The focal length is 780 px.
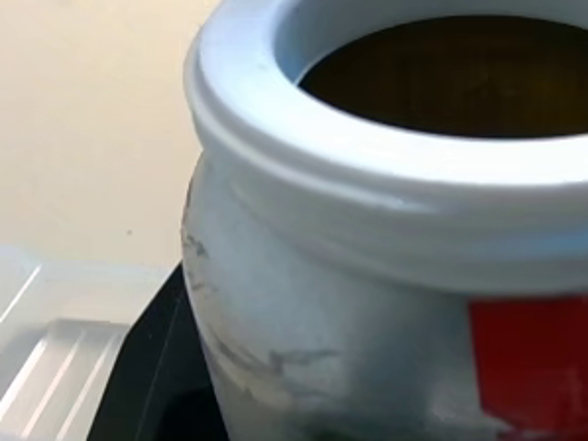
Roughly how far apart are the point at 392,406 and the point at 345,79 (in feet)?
0.138

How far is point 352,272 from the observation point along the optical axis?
0.208ft

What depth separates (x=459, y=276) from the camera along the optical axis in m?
0.060

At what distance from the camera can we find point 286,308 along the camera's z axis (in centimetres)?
6.7

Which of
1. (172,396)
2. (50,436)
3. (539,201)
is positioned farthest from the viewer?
(50,436)

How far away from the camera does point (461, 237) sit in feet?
0.189

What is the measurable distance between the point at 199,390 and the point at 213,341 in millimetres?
10

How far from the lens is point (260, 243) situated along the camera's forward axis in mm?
68

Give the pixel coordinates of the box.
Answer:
[22,373]

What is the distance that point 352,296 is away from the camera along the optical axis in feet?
0.210

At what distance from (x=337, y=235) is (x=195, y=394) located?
0.031 metres

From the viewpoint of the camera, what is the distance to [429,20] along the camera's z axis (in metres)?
0.090

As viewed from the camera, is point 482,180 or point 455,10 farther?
point 455,10

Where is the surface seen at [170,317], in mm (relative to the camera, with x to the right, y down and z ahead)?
(-14, 11, 92)

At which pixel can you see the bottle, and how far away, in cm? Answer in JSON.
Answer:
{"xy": [496, 205], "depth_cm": 5.6}

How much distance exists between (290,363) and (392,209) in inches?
0.71

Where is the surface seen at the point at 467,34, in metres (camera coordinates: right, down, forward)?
(0.021, -0.022, 0.091)

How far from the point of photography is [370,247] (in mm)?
61

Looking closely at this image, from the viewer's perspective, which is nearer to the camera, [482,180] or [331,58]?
[482,180]
